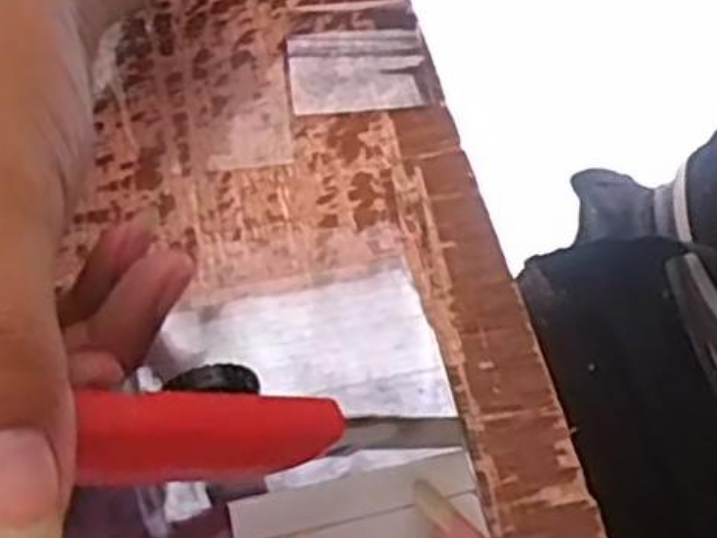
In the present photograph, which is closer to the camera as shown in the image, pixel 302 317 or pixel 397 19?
pixel 302 317

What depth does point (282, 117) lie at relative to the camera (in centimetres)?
29.6

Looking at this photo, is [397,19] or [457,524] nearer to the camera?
[457,524]

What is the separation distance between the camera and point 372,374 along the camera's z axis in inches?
9.96

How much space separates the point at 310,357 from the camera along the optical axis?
254mm

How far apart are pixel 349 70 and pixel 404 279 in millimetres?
79

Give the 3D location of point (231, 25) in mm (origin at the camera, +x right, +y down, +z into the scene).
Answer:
(-43, -83, 314)

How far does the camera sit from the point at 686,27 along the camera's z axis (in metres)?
0.592

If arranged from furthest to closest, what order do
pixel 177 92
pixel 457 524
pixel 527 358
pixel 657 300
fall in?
pixel 657 300
pixel 177 92
pixel 527 358
pixel 457 524

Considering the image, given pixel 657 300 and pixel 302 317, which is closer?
pixel 302 317

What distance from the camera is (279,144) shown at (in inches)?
11.47

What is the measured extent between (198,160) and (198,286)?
0.140 feet

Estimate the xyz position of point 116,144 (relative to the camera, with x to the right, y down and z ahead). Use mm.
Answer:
(-75, -39, 289)

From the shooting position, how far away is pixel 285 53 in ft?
1.011

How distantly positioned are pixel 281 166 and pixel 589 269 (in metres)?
0.183

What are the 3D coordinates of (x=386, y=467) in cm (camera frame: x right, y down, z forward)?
(0.7, 4.9, 24.0)

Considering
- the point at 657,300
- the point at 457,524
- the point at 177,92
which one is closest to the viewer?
the point at 457,524

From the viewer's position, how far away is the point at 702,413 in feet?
1.291

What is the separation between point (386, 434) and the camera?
24.6cm

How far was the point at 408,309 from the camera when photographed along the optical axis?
10.35 inches

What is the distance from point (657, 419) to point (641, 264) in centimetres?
6.6

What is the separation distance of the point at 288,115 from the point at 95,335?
0.113 meters
